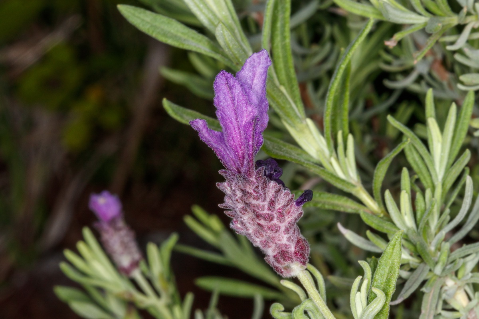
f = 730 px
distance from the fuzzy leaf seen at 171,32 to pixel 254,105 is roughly 3.0 centimeters
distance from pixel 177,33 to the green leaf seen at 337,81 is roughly 3.2 centimeters
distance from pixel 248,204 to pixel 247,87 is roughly 1.9 centimeters
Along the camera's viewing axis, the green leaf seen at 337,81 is 12.6 centimeters out.
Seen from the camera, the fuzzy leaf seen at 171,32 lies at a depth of 13.6 centimeters.
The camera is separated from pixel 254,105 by 11.4 centimeters.
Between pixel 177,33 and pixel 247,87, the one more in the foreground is pixel 247,87.
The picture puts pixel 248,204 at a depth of 11.7 centimeters.
